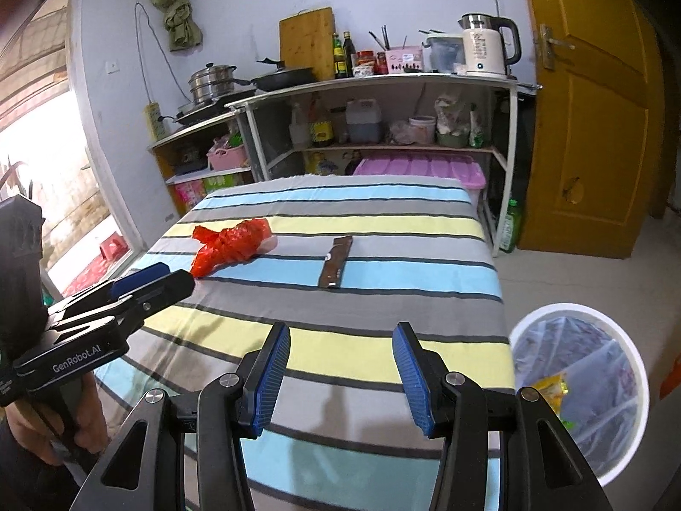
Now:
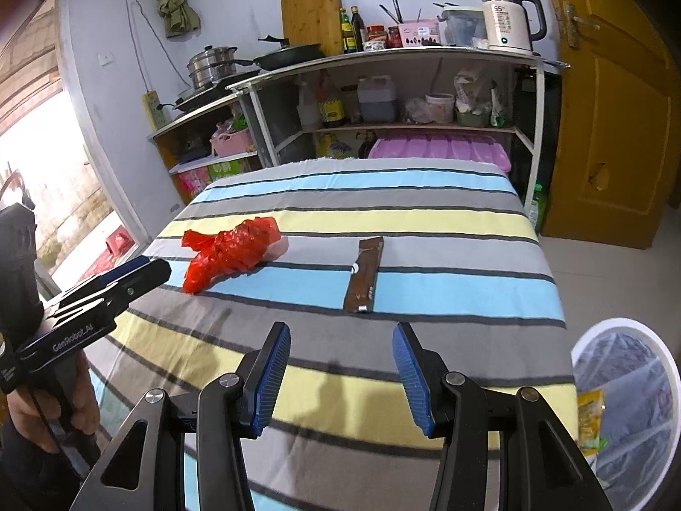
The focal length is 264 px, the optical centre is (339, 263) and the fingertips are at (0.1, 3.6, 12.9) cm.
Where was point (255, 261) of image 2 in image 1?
[251, 253]
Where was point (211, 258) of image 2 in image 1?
[215, 248]
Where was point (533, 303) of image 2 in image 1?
[472, 283]
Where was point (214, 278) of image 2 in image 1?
[216, 265]
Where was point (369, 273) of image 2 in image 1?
[339, 261]
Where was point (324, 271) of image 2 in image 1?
[304, 260]
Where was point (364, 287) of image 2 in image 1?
[333, 270]
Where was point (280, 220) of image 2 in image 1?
[271, 223]
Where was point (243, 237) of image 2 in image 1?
[242, 232]
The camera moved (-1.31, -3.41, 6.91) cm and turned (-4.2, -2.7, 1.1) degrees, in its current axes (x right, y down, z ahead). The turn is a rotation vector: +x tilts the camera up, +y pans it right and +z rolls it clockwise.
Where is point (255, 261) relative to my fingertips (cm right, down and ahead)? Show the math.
Same point in image 1: (251, 253)
Lens distortion: small
Without the rotation = (251, 253) rotated by (4.2, 2.7, -1.1) degrees = (264, 235)
Parallax in y = 235 - 261 = -26 px
Pixels from centre = 235 - 263 = -28 px
Depth = (focal length * move down - pixels from centre * move ahead) / parallax = (264 * (-3.41) - (-28) * 6.91) / (-26) = (-900.24 - (-193.48)) / (-26) = -706.76 / (-26) = 27.2 cm
Right of the camera ≈ -9.0 cm
Down from the camera ≈ -0.2 cm
From the fingertips = (right, down, depth) - fingertips = (-9.0, -0.2, 27.2) - (0.1, 3.6, 12.9) = (-9.1, -3.8, 14.3) cm
Would the fingertips close on that exact spot? no
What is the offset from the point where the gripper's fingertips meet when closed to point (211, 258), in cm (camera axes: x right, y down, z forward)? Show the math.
Same point in image 1: (215, 248)
Lens distortion: small
Without the rotation = (215, 248) rotated by (4.2, 2.7, -1.1) degrees = (229, 231)
Parallax in y = 231 - 258 = -27 px
Pixels from centre = 231 - 263 = -32 px
Depth = (focal length * move down - pixels from centre * move ahead) / parallax = (264 * (-3.41) - (-32) * 6.91) / (-27) = (-900.24 - (-221.12)) / (-27) = -679.12 / (-27) = 25.2 cm
Right of the camera ≈ -13.4 cm
Down from the camera ≈ -0.6 cm
From the fingertips = (right, down, depth) - fingertips = (-13.4, -0.6, 25.2) - (0.1, 3.6, 12.9) = (-13.5, -4.2, 12.3) cm
Would the fingertips close on that exact spot? no
